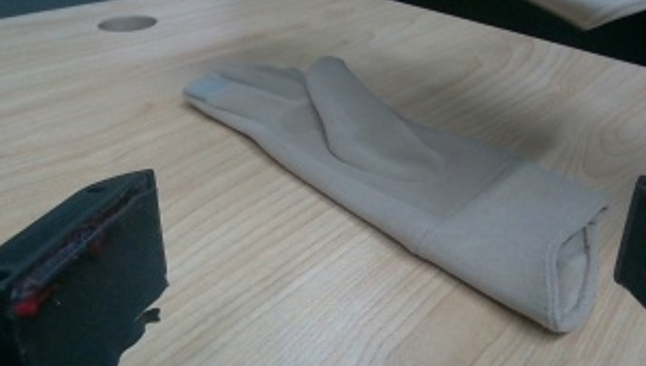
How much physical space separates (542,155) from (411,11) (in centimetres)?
27.5

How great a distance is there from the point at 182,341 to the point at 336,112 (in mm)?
147

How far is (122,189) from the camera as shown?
0.083 meters

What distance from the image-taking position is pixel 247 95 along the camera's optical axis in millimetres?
280

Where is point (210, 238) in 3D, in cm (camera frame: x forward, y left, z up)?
(19.3, 4.6, -2.3)

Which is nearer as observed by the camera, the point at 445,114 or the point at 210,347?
the point at 210,347

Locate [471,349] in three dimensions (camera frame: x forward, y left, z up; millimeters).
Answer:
(150, -49, -54)

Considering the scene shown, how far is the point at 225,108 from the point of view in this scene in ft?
0.903

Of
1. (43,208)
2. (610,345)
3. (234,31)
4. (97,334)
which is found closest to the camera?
(97,334)

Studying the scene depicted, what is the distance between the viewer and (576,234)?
7.71 inches

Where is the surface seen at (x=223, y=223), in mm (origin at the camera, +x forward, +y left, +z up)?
(201, 42, -17)

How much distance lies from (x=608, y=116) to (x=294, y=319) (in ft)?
0.808

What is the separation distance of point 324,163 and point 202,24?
253mm

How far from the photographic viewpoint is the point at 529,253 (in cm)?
18.5

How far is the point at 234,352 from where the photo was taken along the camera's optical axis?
150mm

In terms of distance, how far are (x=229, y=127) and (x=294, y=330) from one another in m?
0.147

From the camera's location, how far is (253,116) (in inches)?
10.77

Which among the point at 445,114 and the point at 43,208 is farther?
the point at 445,114

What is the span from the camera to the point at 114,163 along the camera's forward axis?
0.238 metres

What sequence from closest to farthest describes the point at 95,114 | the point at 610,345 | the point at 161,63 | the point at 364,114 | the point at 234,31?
the point at 610,345 < the point at 364,114 < the point at 95,114 < the point at 161,63 < the point at 234,31

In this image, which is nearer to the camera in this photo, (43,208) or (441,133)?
(43,208)

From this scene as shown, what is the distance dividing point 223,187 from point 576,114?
0.733 ft

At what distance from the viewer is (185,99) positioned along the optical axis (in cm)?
29.8
